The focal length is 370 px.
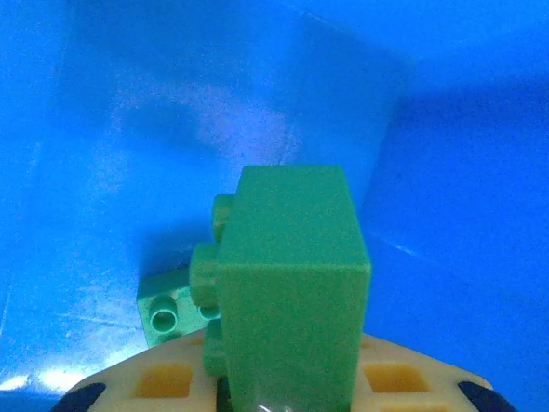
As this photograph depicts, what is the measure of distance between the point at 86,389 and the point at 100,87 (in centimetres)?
9.9

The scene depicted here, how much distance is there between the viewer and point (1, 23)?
114 mm

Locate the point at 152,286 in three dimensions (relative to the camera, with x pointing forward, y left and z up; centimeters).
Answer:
(13.4, 4.5, -3.0)

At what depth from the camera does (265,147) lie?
0.144 m

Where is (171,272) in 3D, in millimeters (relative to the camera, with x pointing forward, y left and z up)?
(142, 40, -26)

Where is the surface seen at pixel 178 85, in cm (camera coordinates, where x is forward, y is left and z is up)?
(13.1, 3.5, 4.3)

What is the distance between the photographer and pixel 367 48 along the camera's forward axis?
0.147 m

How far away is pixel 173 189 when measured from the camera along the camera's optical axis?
5.43 inches

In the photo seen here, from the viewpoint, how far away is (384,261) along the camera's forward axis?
0.145 metres

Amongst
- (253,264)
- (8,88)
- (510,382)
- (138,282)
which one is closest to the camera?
(253,264)

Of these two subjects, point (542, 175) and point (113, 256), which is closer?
point (542, 175)

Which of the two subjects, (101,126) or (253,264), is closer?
(253,264)

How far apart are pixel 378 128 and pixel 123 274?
0.392 feet

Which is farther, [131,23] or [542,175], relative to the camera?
[131,23]

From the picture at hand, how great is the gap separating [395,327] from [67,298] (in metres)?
0.122

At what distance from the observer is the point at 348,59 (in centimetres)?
14.6

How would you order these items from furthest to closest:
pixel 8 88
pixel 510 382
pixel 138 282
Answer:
pixel 138 282 > pixel 8 88 > pixel 510 382

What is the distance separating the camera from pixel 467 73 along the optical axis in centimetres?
13.0

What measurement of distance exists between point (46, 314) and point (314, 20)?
150 millimetres

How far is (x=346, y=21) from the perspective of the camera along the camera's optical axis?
0.455 ft

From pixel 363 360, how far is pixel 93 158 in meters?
0.110

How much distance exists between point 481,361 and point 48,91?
0.515 feet

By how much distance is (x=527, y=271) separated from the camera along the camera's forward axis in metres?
0.096
